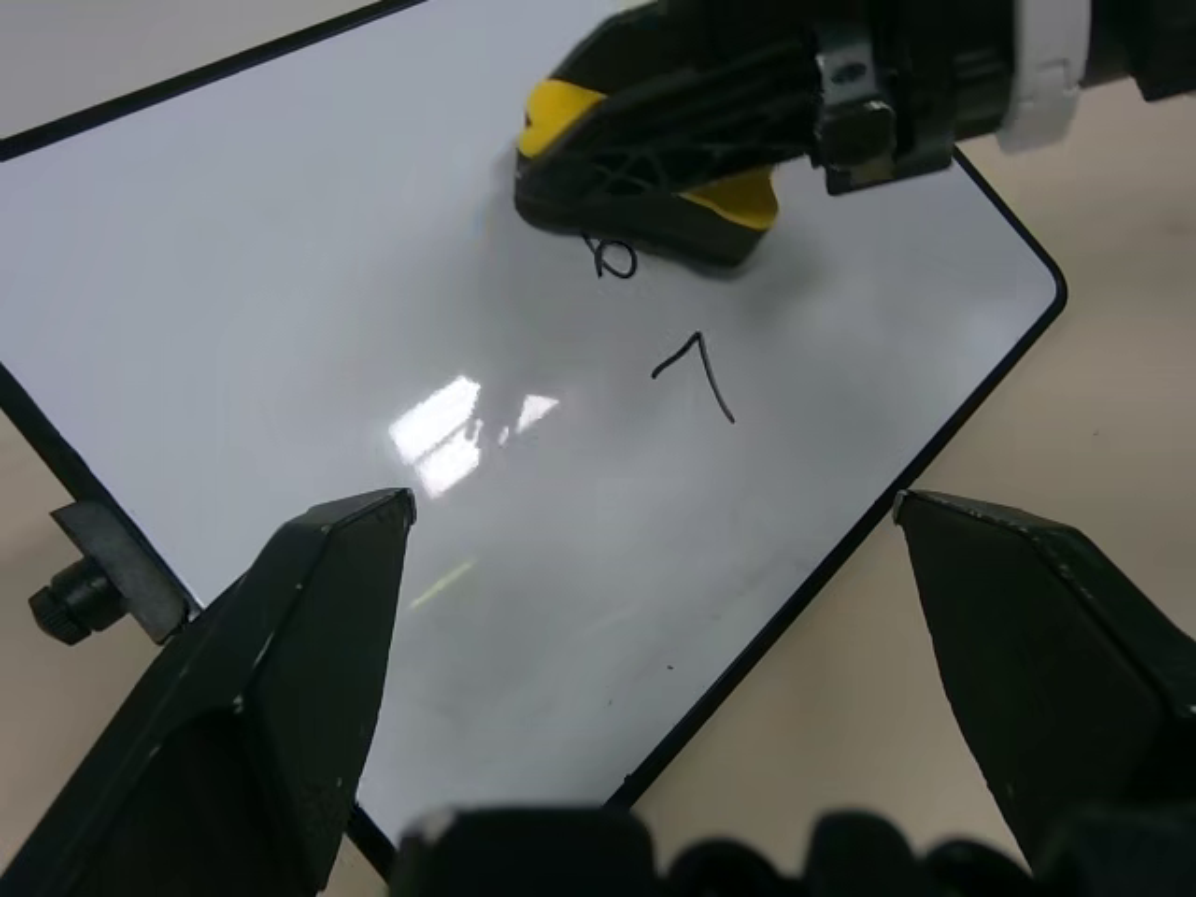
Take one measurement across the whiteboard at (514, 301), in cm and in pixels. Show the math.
Physical size ≈ 19.3 cm
Edges: (309, 49), (771, 617)
Size in the image = sqrt((771 - 309)^2 + (617 - 49)^2) = 732 px
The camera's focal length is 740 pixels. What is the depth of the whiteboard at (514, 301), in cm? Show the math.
Distance = focal length * physical size / size in the image = 740 * 19.3 / 732 = 19.5 cm
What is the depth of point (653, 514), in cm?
18.8
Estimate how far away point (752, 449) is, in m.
0.202
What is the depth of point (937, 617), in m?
0.095
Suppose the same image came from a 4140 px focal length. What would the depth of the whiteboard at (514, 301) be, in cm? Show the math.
Distance = focal length * physical size / size in the image = 4140 * 19.3 / 732 = 109.2 cm
